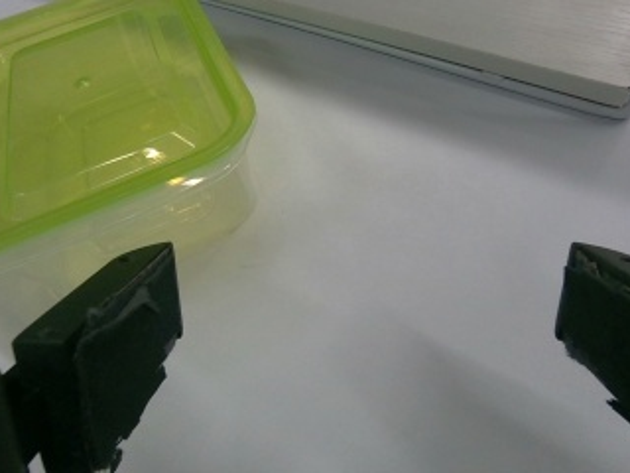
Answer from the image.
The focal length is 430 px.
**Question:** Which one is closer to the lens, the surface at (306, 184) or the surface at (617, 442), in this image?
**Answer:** the surface at (617, 442)

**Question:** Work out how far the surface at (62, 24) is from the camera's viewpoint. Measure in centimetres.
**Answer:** 20.4 cm

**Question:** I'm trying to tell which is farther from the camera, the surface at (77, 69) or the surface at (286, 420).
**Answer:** the surface at (77, 69)

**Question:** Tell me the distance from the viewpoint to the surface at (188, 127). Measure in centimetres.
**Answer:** 21.2 cm

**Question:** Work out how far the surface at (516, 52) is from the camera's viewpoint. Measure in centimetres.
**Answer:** 18.6 cm

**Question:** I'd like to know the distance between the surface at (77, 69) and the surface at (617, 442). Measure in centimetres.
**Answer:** 25.8 cm

